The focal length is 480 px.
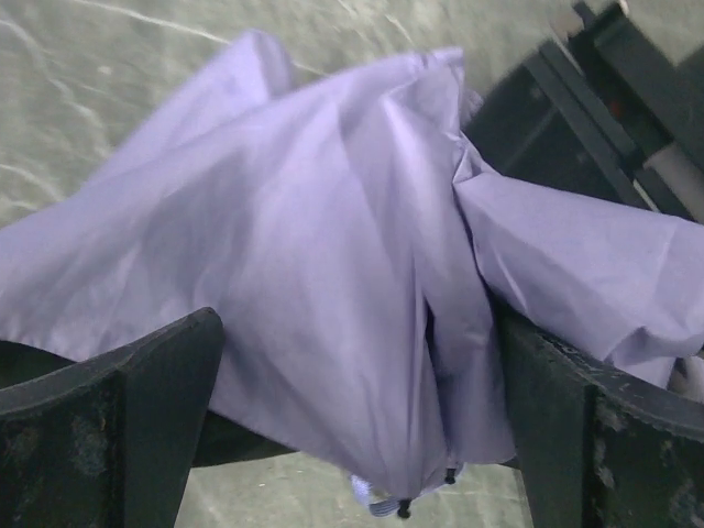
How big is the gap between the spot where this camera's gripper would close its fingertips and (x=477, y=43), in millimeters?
176

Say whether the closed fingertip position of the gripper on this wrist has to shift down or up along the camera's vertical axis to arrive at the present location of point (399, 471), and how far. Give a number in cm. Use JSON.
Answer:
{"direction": "down", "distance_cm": 3.5}

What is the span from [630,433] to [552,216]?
58 millimetres

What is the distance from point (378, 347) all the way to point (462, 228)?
3.8 centimetres

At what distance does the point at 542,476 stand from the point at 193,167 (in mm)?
128

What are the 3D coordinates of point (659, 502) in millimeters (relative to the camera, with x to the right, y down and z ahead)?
(42, 33, 62)

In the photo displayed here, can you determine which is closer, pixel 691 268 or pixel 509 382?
pixel 691 268

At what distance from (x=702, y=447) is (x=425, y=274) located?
77 millimetres

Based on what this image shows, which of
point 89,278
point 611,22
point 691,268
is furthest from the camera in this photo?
point 89,278

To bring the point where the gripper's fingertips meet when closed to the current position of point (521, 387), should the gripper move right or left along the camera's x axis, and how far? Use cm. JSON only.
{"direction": "right", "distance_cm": 4.2}

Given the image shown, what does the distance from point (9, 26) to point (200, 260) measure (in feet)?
0.73

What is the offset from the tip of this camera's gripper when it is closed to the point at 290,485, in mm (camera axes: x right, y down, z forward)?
(-32, 89, 80)

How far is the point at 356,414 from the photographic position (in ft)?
0.40

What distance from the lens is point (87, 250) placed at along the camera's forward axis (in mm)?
149

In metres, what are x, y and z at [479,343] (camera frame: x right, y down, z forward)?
(0.034, 0.021, 0.125)

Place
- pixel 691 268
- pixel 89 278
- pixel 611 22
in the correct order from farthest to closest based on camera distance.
1. pixel 89 278
2. pixel 611 22
3. pixel 691 268

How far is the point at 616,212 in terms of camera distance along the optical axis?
4.28 inches

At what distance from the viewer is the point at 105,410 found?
0.290 feet

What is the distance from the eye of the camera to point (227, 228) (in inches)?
5.78

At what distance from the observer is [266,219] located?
5.62 inches

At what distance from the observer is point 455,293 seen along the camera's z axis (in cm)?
12.3

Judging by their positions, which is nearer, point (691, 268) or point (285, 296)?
point (691, 268)

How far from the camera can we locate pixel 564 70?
0.13 meters

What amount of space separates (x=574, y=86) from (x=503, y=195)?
4.2 centimetres

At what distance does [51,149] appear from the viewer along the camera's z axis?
0.845 ft

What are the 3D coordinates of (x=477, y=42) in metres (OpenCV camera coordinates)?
(0.066, -0.116, 0.244)

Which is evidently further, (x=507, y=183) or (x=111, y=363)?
(x=507, y=183)
